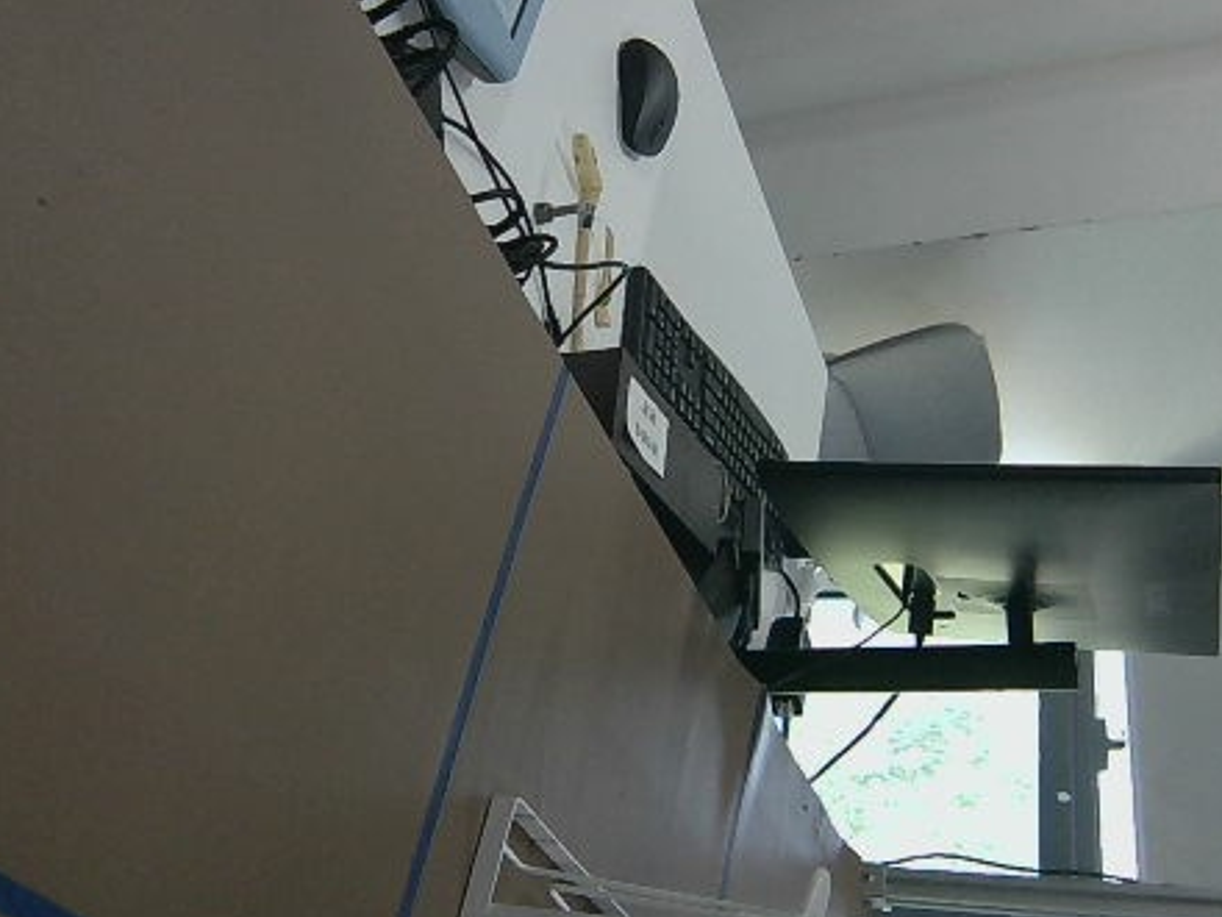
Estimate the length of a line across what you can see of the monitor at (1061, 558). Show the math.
Actual span: about 31.4 cm
Opposite edges: (810, 555), (1221, 561)
Span in the image = sqrt((1221 - 810)^2 + (561 - 555)^2) = 411 px
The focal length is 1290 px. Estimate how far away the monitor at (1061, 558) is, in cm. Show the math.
Distance = focal length * actual span / span in the image = 1290 * 31.4 / 411 = 98.6 cm
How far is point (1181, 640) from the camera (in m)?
1.175
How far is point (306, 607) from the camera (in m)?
0.528
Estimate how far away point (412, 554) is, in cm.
60.2
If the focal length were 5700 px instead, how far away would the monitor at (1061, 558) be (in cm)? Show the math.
Distance = focal length * actual span / span in the image = 5700 * 31.4 / 411 = 435.5 cm
